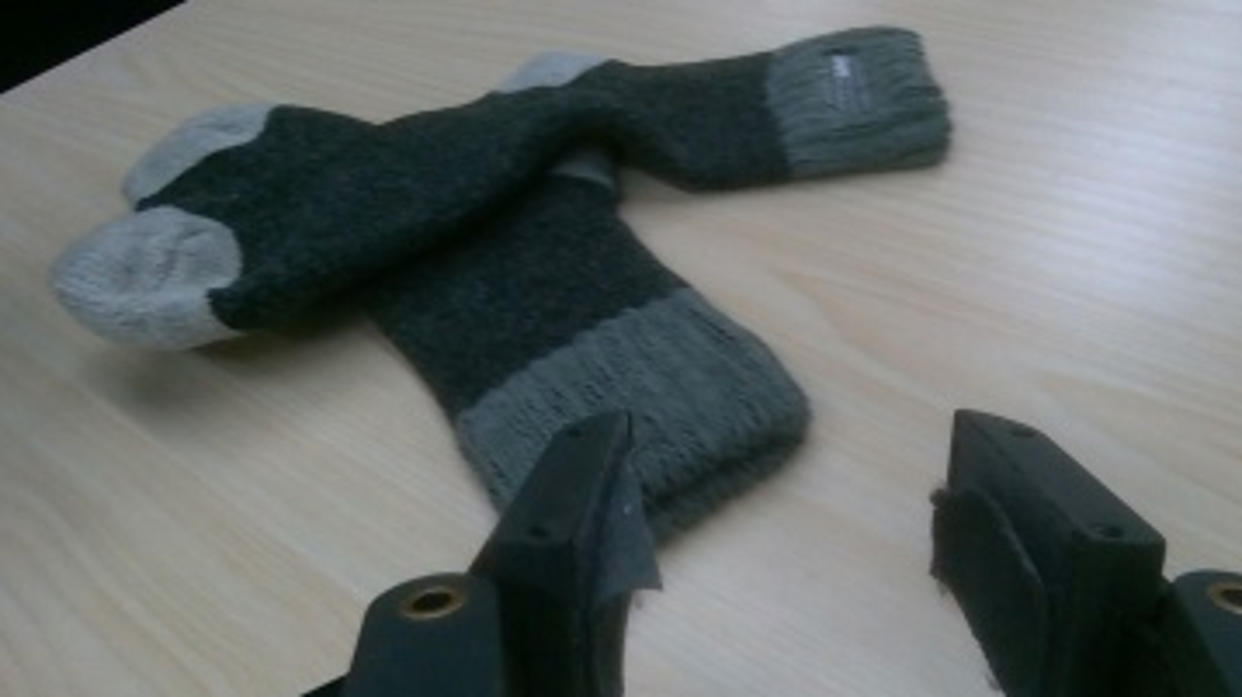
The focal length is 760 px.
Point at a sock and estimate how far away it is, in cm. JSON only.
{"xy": [268, 223], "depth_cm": 24.8}
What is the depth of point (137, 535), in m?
0.213
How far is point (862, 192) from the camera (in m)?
0.269
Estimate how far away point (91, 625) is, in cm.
19.6
